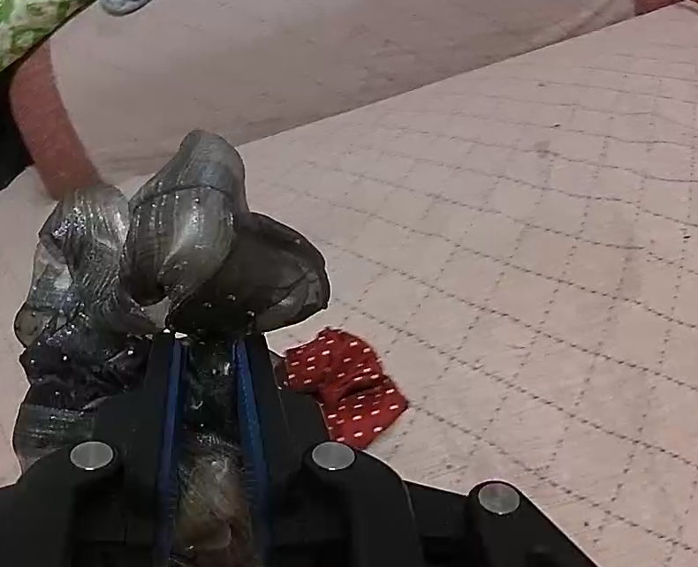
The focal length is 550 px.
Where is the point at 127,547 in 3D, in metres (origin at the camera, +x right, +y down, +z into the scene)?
(-0.028, 0.038, 0.064)

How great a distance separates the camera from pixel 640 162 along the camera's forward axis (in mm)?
326

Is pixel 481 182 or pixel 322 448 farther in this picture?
pixel 481 182

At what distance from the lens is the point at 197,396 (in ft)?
0.39

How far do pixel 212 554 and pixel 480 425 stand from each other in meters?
0.17

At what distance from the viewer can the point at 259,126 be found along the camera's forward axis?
52.7 cm

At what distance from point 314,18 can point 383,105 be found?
4.21 inches

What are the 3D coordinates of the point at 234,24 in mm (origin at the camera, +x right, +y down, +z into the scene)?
(-102, -249, 473)

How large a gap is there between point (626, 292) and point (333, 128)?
0.31 metres

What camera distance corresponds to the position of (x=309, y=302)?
5.17 inches

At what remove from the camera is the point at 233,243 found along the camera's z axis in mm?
115

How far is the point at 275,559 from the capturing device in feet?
0.23

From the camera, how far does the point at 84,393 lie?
4.70 inches

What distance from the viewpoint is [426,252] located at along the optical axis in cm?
33.2

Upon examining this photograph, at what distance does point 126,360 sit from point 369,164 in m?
0.33

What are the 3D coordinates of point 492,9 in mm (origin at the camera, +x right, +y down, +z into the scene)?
(156, -258, 476)

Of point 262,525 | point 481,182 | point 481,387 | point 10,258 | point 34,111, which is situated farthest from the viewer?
point 34,111

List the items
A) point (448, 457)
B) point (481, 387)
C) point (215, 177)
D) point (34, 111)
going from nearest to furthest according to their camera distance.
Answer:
point (215, 177), point (448, 457), point (481, 387), point (34, 111)

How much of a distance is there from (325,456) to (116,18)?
54.4 cm

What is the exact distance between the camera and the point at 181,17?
1.543ft

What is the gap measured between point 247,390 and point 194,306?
0.03 metres

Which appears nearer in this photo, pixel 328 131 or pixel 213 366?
pixel 213 366

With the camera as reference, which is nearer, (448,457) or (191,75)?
(448,457)
